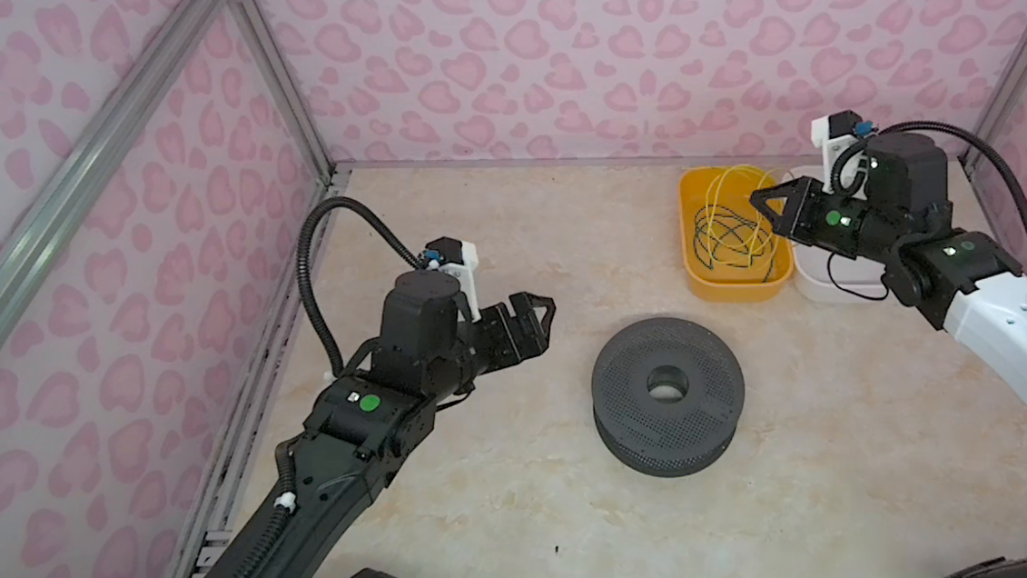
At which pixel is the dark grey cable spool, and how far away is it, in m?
(681, 438), 0.837 m
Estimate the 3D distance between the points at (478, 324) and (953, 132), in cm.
52.6
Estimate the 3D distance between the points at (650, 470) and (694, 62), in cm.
63.1
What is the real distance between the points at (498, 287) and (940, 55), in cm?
80.7
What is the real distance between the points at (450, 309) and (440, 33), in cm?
61.3
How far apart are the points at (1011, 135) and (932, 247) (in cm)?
73.7
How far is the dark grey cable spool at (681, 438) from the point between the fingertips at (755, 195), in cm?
31.1
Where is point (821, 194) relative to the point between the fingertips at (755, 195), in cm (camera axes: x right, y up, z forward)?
5.0, -0.2, -9.1
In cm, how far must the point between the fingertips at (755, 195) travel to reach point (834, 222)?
13.1
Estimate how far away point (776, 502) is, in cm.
85.6
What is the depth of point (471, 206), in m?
1.183
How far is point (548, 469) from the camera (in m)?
0.883
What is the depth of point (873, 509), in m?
0.852
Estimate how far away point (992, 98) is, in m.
1.157
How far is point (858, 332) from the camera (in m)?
1.009
